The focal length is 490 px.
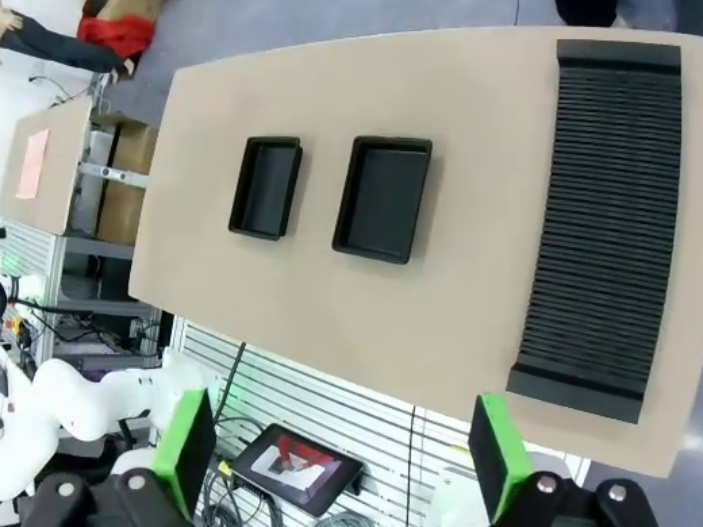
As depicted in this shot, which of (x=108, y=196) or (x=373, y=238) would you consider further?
(x=108, y=196)

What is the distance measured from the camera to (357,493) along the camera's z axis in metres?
0.886

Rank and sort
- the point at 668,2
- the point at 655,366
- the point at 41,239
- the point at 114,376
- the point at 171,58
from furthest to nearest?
the point at 171,58
the point at 41,239
the point at 668,2
the point at 114,376
the point at 655,366

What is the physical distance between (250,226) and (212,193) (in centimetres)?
14.8

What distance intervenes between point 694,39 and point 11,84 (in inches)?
146.93

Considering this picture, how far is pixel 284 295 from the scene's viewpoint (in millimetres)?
858

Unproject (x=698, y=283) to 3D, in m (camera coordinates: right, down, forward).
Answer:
(0.435, 0.023, 0.496)

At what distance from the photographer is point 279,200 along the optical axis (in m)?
0.888

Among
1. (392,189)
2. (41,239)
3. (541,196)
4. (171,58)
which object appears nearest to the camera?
(541,196)

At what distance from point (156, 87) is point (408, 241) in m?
2.668

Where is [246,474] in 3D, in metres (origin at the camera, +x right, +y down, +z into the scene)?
(-0.207, 0.424, 0.888)

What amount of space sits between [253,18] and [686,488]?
2785 millimetres

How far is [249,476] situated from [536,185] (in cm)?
74.4

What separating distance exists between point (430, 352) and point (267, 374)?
473 mm

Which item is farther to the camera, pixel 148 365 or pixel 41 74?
pixel 41 74

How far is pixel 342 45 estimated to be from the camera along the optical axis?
84.4cm

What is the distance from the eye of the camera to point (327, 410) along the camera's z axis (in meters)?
0.941

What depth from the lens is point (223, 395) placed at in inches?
42.52

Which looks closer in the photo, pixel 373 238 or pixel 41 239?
pixel 373 238

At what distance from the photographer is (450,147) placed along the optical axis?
28.01 inches

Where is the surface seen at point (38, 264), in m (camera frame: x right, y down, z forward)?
(-1.405, 0.000, 1.857)

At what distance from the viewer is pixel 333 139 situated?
2.735 feet

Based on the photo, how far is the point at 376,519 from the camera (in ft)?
2.810
